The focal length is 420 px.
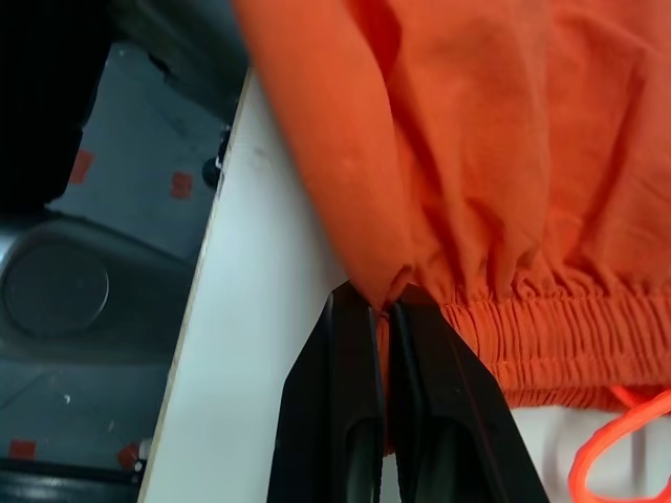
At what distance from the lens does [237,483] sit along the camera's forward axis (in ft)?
0.40

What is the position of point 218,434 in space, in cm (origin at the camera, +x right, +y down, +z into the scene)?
(-3.4, 5.4, 12.3)

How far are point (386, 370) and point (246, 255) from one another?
2.59 inches

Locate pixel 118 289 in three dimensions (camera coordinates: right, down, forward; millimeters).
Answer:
(-143, 25, 277)

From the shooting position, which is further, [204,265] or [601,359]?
[204,265]

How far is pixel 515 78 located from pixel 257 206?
3.13 inches

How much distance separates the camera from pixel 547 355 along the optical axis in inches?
3.66

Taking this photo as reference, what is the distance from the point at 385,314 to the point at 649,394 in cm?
7.0

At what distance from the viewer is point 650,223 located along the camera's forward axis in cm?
10.2

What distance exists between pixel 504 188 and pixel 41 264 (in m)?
0.25

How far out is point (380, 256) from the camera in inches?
3.10

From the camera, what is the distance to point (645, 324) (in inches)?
3.81

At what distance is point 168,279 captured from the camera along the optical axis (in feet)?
1.06

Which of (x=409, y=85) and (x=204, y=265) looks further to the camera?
(x=204, y=265)

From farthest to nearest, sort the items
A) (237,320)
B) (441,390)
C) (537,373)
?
(237,320) > (537,373) > (441,390)

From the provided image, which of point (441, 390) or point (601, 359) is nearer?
point (441, 390)

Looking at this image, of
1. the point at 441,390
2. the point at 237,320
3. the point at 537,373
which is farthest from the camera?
the point at 237,320

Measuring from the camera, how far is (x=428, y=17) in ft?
0.32

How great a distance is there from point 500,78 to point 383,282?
0.06 m

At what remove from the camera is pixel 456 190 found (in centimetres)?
9.5

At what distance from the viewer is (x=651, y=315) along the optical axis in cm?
9.7

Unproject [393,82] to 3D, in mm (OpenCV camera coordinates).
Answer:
(15, -40, 96)

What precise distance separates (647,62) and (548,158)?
4.4 cm
